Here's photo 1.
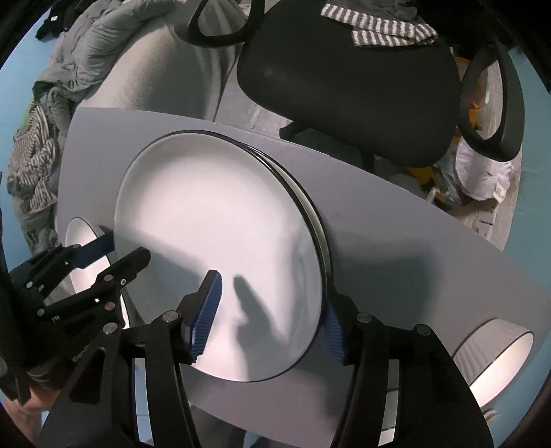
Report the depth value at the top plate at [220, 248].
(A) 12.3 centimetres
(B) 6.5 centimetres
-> A
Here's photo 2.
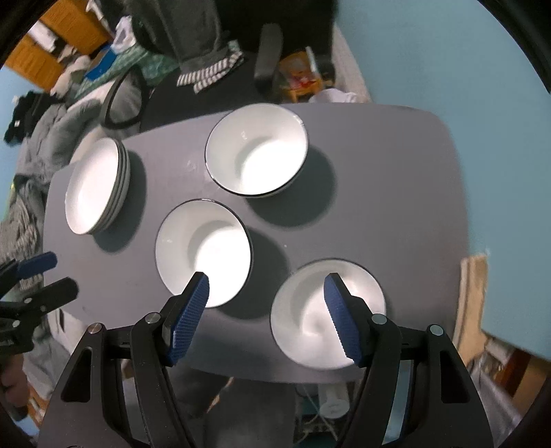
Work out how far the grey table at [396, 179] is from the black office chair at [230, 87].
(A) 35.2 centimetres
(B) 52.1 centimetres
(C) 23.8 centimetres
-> B
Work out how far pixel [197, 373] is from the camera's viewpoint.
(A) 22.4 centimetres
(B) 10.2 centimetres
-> A
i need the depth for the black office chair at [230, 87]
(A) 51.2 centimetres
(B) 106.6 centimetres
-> A
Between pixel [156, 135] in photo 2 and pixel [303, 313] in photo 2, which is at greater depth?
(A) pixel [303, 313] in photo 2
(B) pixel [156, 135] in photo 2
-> B
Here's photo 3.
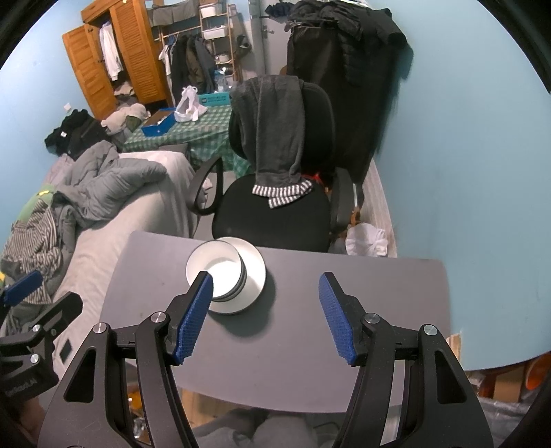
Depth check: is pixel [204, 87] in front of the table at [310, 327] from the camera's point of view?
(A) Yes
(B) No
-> B
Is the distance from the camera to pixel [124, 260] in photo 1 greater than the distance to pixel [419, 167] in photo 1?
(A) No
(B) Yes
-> A
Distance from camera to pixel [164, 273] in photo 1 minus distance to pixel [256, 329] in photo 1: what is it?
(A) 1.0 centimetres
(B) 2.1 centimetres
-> B
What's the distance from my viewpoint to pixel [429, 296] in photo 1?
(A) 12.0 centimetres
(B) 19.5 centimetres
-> A
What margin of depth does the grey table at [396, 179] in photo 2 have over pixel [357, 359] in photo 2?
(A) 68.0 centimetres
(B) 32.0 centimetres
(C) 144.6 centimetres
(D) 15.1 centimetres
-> D
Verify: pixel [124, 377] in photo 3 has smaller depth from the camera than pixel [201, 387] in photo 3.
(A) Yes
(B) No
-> A
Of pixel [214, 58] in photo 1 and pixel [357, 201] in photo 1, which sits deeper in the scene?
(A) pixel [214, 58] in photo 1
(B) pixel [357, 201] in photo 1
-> A
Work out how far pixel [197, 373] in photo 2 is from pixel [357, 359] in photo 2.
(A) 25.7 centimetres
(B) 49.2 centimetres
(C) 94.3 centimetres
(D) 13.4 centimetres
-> A
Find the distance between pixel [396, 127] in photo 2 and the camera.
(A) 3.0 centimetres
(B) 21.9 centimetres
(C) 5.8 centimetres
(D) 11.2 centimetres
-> B
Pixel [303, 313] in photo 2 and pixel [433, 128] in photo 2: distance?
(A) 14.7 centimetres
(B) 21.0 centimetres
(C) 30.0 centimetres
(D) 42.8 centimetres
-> C
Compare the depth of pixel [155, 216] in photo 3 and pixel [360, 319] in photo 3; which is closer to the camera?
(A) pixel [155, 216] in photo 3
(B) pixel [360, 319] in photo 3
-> B
